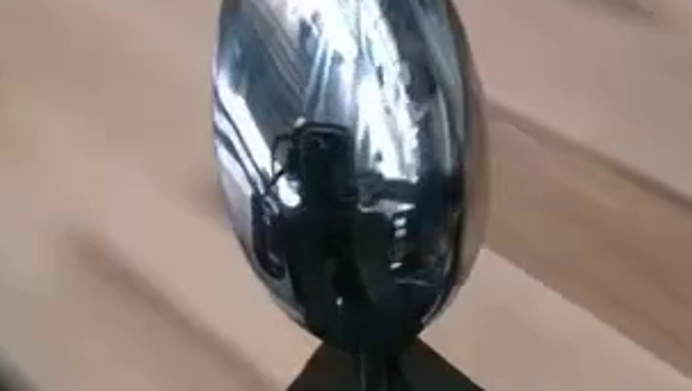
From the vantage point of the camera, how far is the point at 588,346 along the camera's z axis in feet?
0.74

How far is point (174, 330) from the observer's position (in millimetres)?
300

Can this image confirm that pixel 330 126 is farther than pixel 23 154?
No

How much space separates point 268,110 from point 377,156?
16 mm

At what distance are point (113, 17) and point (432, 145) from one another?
0.24m

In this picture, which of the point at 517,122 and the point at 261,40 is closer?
the point at 261,40

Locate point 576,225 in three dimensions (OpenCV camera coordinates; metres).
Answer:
(0.069, 0.009, 0.225)

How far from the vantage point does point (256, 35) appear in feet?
0.33

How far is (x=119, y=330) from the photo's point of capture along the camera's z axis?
1.031ft

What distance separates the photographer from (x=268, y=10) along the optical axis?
0.10m

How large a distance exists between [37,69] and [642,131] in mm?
249

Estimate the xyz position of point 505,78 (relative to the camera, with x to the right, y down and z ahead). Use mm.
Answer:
(48, -35, 232)

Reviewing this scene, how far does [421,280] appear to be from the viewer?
100mm

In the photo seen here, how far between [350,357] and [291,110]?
33mm

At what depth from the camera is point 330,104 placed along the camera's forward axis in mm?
97

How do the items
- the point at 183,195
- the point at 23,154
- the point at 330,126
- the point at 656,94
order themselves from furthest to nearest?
the point at 23,154 > the point at 183,195 > the point at 656,94 > the point at 330,126

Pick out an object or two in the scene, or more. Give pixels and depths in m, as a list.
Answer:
- metal spoon (346, 115): 0.097 m

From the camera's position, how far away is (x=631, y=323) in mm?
220
